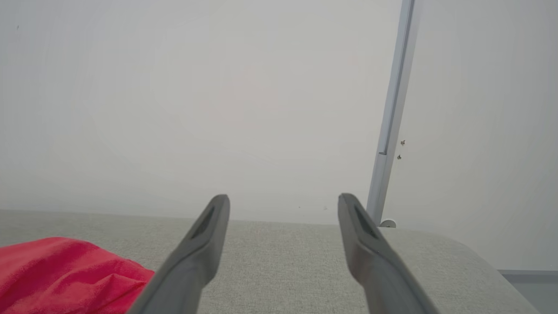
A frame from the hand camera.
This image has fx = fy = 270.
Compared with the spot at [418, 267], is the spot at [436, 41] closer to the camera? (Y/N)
N

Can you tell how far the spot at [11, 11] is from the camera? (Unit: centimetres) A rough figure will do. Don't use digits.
Fifty-one centimetres

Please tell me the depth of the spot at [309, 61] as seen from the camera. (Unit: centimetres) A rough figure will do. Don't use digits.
Fifty-six centimetres

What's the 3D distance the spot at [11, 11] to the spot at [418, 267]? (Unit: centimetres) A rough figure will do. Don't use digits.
Eighty-nine centimetres

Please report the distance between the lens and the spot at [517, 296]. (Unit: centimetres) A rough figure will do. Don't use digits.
Thirty-six centimetres

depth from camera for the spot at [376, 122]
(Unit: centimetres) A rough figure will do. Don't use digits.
Sixty centimetres

